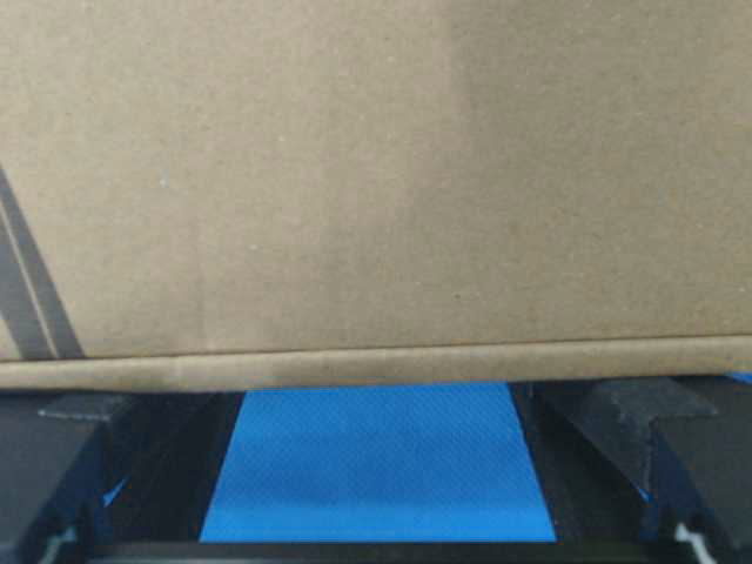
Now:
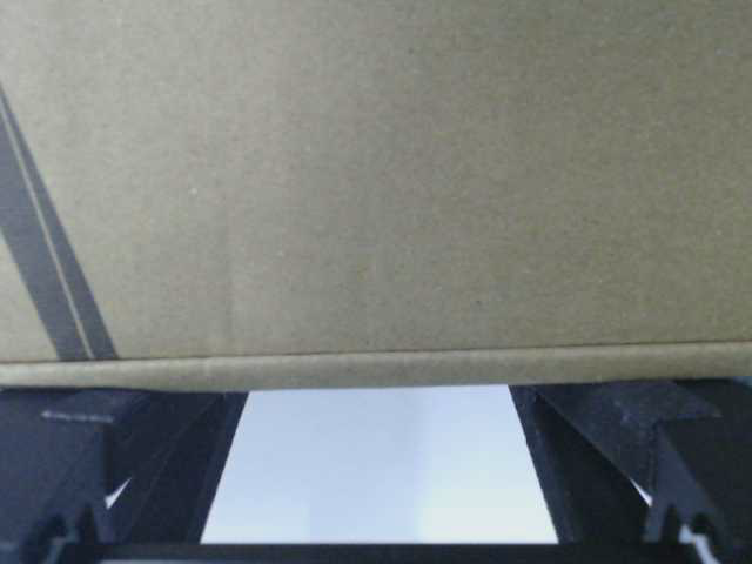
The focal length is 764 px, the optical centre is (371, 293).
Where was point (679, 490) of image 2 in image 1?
on the gripper
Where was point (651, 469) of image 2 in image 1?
on the gripper
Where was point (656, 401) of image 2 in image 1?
on the gripper
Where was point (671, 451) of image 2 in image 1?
on the gripper
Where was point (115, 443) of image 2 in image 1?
on the gripper
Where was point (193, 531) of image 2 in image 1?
on the gripper
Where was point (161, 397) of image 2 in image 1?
on the gripper
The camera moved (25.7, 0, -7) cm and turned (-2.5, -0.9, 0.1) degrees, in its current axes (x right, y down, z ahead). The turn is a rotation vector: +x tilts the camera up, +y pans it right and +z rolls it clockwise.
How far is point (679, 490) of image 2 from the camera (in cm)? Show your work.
In image 1: it moves with the camera, so can't triangulate
Depth ≈ 8.6 cm
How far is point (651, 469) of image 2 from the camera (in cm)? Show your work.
In image 1: it moves with the camera, so can't triangulate
Depth ≈ 9.2 cm
